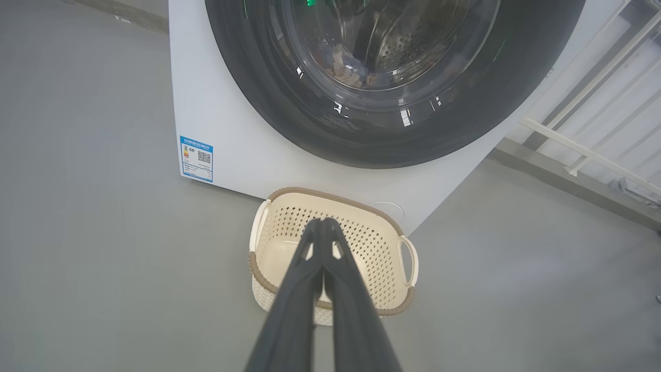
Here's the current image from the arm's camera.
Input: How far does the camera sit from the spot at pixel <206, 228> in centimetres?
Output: 49.4 centimeters.
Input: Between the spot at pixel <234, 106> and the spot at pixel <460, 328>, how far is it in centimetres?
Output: 63.4 centimeters.
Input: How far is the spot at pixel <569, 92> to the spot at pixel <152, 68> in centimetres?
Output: 173.2 centimeters.
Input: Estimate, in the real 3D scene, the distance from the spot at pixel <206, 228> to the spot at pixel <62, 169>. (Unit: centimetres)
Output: 30.3 centimeters.
